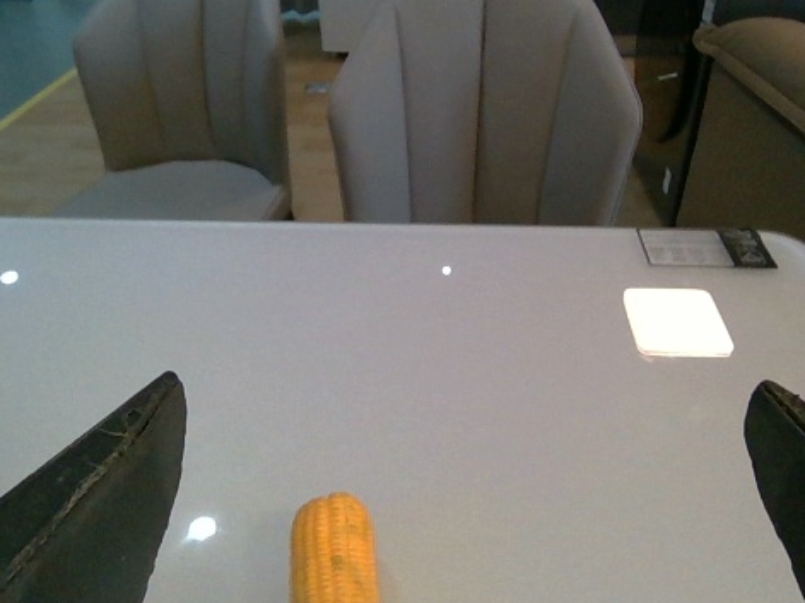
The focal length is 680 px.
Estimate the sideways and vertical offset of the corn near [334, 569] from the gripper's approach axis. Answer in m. Left: 0.051 m / down: 0.280 m
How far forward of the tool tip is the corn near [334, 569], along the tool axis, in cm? 16.6 cm
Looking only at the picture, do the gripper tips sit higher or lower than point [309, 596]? Higher
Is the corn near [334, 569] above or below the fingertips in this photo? Below
